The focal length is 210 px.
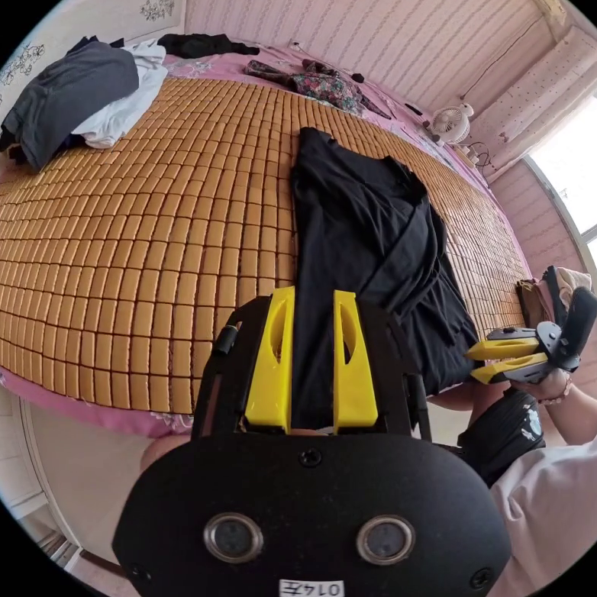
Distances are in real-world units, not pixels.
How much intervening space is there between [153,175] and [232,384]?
341 millimetres

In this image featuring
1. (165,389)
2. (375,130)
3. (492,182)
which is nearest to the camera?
(165,389)

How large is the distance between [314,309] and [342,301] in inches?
5.93

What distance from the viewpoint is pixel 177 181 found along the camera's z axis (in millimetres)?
261

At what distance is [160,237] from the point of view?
0.755ft

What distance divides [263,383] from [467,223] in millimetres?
772

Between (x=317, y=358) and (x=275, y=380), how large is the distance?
6.74 inches

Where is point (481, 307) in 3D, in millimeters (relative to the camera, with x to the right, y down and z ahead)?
(433, 27, 393)

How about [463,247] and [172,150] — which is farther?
[463,247]

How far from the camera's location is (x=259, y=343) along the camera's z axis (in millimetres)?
87

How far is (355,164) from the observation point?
41.3 cm

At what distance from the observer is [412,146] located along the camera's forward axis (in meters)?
0.611

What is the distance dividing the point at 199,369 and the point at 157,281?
108mm

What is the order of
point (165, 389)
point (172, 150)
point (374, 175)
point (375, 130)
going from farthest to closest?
point (375, 130)
point (374, 175)
point (172, 150)
point (165, 389)

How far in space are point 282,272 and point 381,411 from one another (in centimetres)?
22.0

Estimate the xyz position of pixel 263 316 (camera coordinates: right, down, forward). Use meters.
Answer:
(-0.016, 0.008, 0.100)

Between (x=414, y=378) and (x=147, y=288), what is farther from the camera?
(x=147, y=288)

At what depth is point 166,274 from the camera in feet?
0.725

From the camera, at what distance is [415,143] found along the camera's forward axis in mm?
646

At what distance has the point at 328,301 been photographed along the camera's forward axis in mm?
272

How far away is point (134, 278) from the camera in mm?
207

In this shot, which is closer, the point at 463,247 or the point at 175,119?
the point at 175,119

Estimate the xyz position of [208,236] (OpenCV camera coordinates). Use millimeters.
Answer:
(-115, -76, 251)
